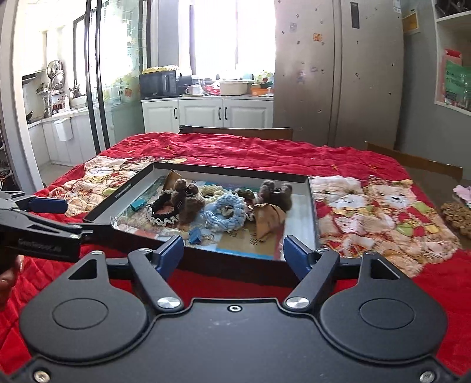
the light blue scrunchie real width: 0.06 m
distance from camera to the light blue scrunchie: 0.29 m
